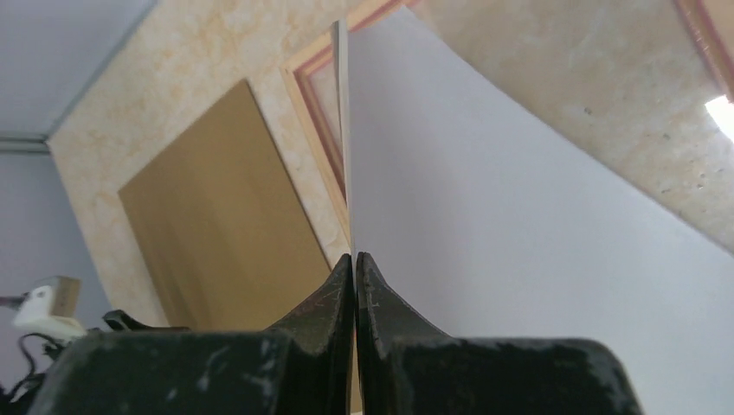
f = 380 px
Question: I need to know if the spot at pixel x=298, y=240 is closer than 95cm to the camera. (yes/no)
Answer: yes

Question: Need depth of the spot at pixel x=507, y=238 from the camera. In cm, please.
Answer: 31.3cm

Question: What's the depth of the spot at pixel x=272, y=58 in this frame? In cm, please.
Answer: 42.4cm

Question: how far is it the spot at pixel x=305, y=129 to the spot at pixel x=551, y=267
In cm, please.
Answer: 27.0cm

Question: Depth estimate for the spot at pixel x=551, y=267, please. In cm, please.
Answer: 30.3cm

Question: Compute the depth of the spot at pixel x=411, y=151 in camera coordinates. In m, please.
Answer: 0.331m

